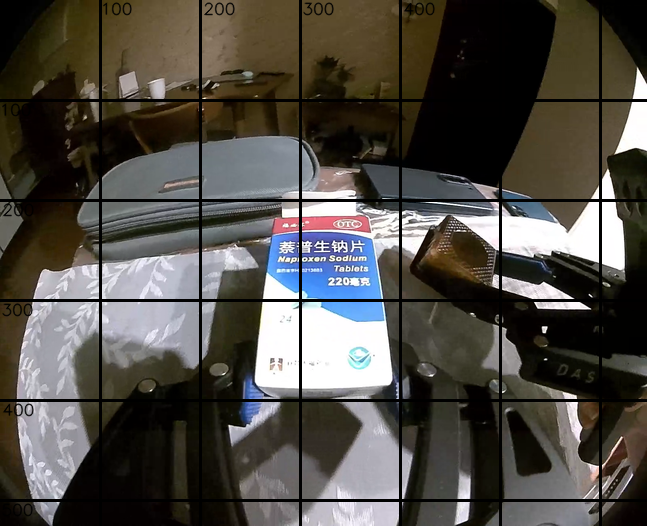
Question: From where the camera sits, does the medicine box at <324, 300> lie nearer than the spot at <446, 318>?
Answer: Yes

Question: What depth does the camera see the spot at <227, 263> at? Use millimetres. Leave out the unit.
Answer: 168

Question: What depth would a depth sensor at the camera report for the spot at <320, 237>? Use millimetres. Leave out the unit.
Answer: 106

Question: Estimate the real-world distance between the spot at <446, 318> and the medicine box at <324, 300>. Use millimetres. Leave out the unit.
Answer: 114

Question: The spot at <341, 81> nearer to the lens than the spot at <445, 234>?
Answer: No

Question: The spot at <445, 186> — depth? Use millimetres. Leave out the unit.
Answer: 245

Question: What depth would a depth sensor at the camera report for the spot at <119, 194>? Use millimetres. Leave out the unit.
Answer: 151

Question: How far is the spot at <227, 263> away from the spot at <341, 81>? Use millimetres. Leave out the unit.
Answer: 1551

